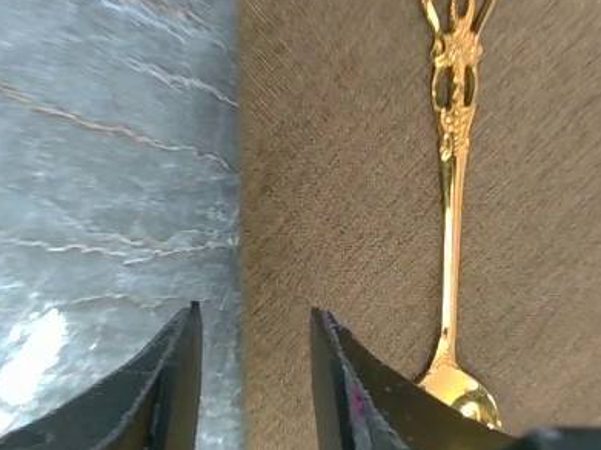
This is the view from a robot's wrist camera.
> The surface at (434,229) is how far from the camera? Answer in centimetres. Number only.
19.4
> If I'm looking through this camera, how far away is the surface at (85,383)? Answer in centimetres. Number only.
17.5
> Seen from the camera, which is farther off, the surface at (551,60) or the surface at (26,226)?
surface at (551,60)
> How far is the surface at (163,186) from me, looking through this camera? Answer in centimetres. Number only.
16.6
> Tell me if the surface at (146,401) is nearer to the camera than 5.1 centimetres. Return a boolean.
False
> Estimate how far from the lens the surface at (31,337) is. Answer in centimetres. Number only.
16.6
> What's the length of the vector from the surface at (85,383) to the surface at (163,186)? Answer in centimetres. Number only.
6.5
